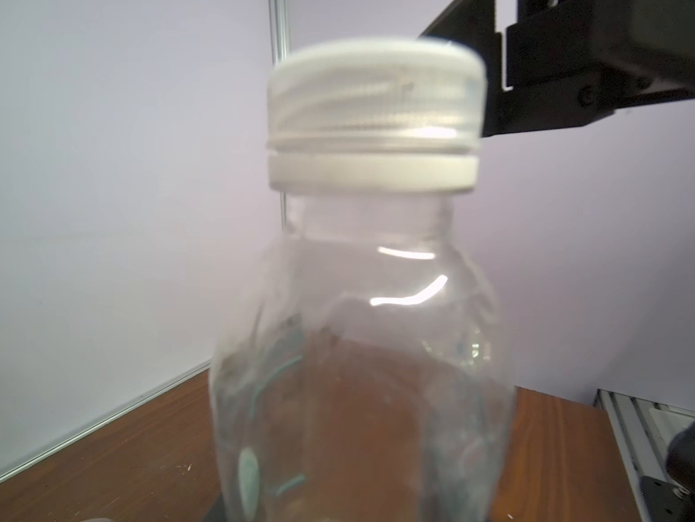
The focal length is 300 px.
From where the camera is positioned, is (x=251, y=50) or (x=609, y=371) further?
(x=251, y=50)

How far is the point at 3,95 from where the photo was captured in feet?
1.215

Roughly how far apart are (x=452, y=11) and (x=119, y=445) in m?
0.601

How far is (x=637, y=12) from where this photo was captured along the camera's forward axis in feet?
0.250

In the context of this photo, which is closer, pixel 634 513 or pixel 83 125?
pixel 634 513

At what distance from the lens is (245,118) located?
0.661 m

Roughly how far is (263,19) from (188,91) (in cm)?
24.7

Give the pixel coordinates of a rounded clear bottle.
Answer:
(362,366)

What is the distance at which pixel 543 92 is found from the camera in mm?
159

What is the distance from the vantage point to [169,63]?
52.4 cm

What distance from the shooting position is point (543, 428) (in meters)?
0.475

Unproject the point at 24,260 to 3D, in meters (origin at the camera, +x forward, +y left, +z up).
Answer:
(0.393, 0.444, 0.001)

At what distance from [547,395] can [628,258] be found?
0.813 ft

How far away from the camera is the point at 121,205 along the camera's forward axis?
1.587 ft

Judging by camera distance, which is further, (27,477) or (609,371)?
(609,371)

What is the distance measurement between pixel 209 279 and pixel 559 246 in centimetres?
66.2

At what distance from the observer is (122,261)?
493mm

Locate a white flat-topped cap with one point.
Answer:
(376, 116)

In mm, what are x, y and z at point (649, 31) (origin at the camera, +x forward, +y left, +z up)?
(78, -69, 49)
